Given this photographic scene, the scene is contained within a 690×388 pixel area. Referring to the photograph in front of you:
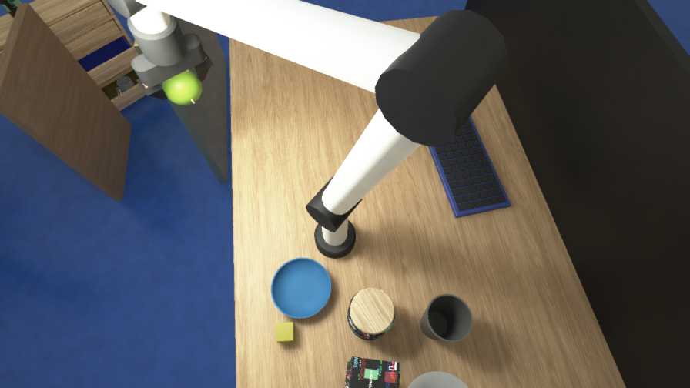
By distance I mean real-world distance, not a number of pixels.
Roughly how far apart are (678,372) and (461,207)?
1.413 ft

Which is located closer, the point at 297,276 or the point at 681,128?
the point at 681,128

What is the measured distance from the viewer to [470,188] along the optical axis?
0.828 m

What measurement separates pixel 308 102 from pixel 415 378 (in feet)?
2.225

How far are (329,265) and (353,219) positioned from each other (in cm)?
11.7

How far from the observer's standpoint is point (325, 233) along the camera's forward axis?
70.2 centimetres

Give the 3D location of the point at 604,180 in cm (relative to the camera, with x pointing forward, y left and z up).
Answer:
(65.9, -46.8, 2.4)

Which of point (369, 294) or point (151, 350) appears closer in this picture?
point (369, 294)

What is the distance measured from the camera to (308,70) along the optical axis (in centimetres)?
99.8

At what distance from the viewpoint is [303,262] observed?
0.746 metres

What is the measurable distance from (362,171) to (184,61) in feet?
1.332

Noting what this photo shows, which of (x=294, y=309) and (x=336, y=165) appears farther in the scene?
(x=336, y=165)

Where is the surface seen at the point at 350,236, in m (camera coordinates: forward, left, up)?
(0.754, -0.010, -0.088)

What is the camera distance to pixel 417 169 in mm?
867

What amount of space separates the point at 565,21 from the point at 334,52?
25.24 inches

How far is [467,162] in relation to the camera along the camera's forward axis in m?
0.861

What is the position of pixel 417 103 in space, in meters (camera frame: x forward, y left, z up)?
(0.246, -0.048, 0.061)

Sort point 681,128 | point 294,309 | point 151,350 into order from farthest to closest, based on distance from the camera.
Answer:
point 151,350 → point 294,309 → point 681,128

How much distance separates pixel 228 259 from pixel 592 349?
1363mm

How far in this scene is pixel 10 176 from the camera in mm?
1795

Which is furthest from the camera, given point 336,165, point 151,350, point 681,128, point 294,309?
point 151,350

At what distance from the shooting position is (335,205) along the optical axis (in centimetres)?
54.1

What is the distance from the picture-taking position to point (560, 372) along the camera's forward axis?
0.681 m
